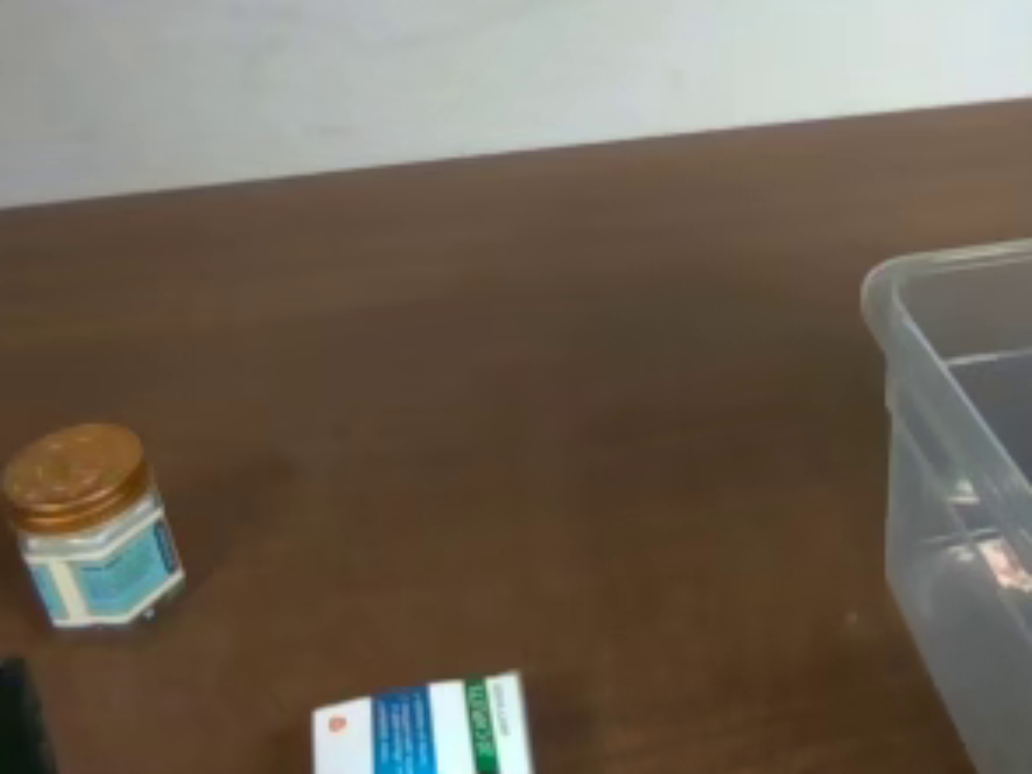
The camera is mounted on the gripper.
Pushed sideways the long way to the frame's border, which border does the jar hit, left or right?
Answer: Right.
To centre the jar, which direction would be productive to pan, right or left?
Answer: Left.
